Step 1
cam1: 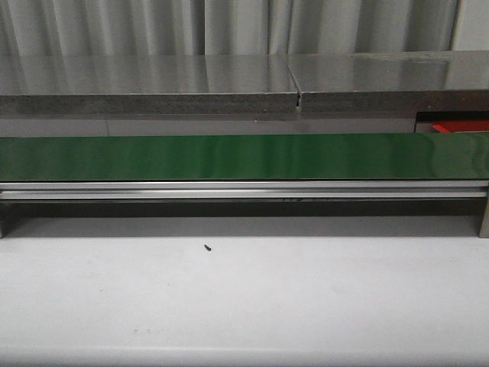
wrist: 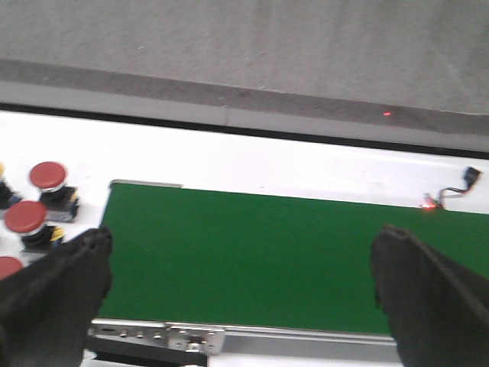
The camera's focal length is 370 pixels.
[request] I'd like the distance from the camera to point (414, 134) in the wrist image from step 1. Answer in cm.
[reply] 60.6 centimeters
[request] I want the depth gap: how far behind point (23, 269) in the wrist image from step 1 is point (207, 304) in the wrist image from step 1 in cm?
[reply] 26.5 centimeters
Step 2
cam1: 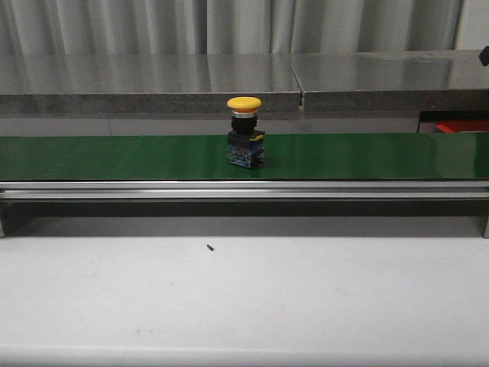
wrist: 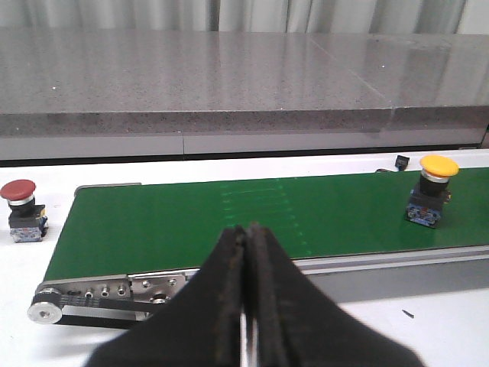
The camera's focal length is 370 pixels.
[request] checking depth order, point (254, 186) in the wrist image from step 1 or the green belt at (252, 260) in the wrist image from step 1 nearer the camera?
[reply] the green belt at (252, 260) in the wrist image from step 1
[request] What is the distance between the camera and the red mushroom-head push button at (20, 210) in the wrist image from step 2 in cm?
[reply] 45.4 centimeters
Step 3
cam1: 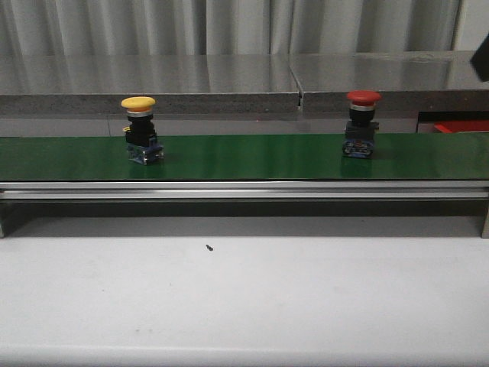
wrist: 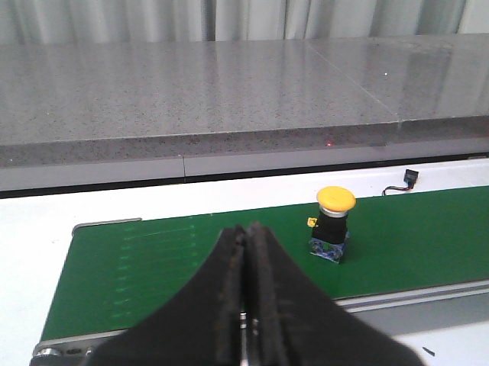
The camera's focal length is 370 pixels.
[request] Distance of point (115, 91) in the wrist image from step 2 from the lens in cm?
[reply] 68.4 centimeters
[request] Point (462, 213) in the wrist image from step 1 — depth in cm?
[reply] 44.7 centimeters
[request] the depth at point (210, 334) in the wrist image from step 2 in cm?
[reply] 6.3 centimeters
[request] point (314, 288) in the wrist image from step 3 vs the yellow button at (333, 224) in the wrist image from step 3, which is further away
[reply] the yellow button at (333, 224) in the wrist image from step 3
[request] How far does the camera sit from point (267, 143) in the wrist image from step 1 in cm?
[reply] 59.2 centimeters
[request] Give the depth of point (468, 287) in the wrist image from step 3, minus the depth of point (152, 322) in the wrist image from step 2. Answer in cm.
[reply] 30.9 centimeters
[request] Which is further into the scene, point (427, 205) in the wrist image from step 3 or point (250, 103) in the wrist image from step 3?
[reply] point (250, 103) in the wrist image from step 3
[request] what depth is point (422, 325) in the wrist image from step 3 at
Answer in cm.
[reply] 41.3 centimeters
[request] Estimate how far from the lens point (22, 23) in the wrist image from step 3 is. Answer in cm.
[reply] 107.7 centimeters
